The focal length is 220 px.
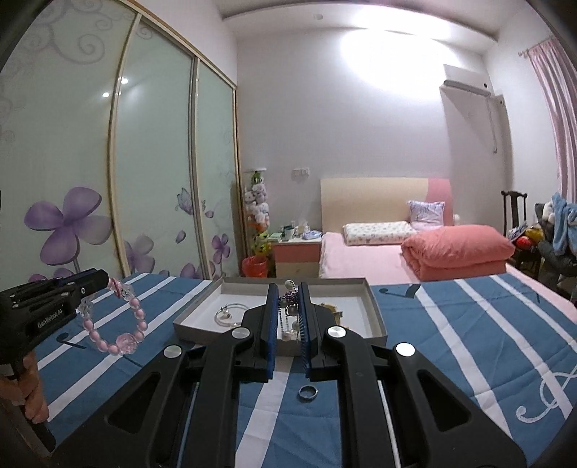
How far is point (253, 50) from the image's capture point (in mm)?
2045

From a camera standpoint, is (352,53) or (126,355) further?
(352,53)

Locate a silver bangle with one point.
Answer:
(226, 315)

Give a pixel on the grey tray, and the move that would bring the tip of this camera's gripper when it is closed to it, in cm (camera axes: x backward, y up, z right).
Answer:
[375,313], offset (-20.1, -9.5, 14.2)

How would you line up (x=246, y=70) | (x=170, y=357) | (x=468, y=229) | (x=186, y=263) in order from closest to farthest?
(x=170, y=357) < (x=468, y=229) < (x=186, y=263) < (x=246, y=70)

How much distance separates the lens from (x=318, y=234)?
2.129 metres

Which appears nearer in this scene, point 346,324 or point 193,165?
point 346,324

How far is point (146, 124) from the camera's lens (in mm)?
1010

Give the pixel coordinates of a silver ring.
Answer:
[307, 392]

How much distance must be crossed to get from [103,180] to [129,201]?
0.221 meters

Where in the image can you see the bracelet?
(117, 328)

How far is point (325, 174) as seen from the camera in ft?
7.266

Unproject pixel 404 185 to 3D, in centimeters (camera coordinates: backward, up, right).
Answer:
(-201.6, 49.4, 118.3)

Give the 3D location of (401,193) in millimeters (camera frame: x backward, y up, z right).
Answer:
(-2031, 411, 1145)

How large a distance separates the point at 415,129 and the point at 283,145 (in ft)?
4.821

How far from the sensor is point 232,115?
7.031 feet

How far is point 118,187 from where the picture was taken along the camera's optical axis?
33.88 inches

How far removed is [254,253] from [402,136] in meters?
2.014

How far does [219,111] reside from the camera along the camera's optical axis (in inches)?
73.47

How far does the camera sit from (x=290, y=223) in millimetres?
2372

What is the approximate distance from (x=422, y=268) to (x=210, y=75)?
2.322 m
